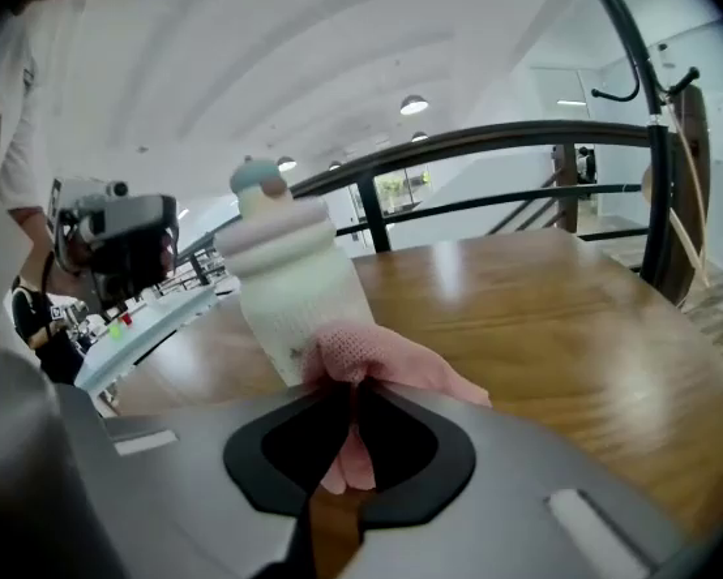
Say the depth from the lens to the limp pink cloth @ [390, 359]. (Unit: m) 0.107 meters
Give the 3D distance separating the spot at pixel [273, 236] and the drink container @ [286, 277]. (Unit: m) 0.020 meters
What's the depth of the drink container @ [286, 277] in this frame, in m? 0.088 meters
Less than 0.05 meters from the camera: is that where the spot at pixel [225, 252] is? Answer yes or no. no
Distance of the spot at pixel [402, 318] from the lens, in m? 0.254 meters
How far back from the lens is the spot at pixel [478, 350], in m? 0.172 meters
